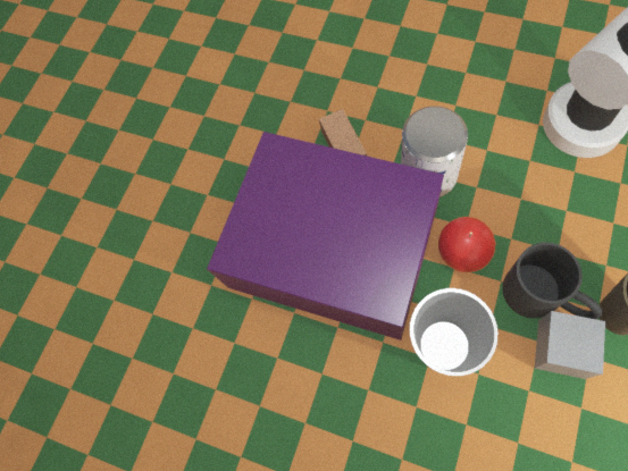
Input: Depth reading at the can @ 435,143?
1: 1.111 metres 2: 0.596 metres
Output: 2
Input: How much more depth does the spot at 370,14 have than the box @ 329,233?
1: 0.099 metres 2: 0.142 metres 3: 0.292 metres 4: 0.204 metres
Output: 4
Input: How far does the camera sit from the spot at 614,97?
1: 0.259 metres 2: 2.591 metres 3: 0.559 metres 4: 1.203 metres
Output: 3
